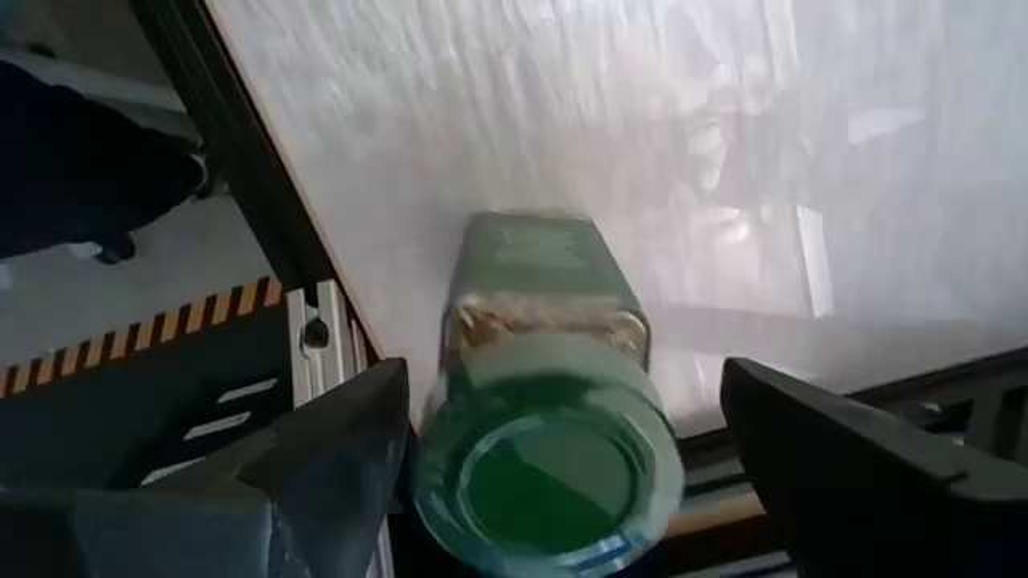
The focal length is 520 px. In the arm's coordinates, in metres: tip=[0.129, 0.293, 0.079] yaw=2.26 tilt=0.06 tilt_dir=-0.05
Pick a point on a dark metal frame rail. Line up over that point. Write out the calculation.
Dark metal frame rail: at (241, 161)
Where the gripper would land: (565, 379)
Error right in the picture ≈ -0.106 m
Error up in the picture ≈ 0.032 m
Picture right, in the arm's axes = (cos(yaw), sin(yaw)) = (cos(2.26), sin(2.26)) = (-0.636, 0.772)
Picture up, in the arm's axes = (-sin(yaw), cos(yaw)) = (-0.772, -0.636)
Move = error right * picture right + error up * picture up = -0.106 * (-0.636, 0.772) + 0.032 * (-0.772, -0.636) = (0.043, -0.102) m
Goal = tip + move = (0.129, 0.293) + (0.043, -0.102) = (0.172, 0.191) m
Distance to move = sqrt(0.043^2 + (-0.102)^2) = 0.111 m
Lined up before the move (within 0.02 m)? 0.111 >= 0.02, so no
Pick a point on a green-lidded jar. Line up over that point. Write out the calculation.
Green-lidded jar: at (546, 419)
Where the gripper would land: (565, 379)
Error right in the picture ≈ -0.005 m
Error up in the picture ≈ 0.010 m (measured in the arm's xy plane; from this camera angle, the point appears below the landing spot)
Picture right, in the arm's axes = (cos(yaw), sin(yaw)) = (cos(2.26), sin(2.26)) = (-0.636, 0.772)
Picture up, in the arm's axes = (-sin(yaw), cos(yaw)) = (-0.772, -0.636)
Move = error right * picture right + error up * picture up = -0.005 * (-0.636, 0.772) + 0.010 * (-0.772, -0.636) = (-0.005, -0.010) m
Goal = tip + move = (0.129, 0.293) + (-0.005, -0.010) = (0.124, 0.283) m
Distance to move = sqrt((-0.005)^2 + (-0.010)^2) = 0.011 m
Lined up before the move (within 0.02 m)? 0.011 < 0.02, so yes
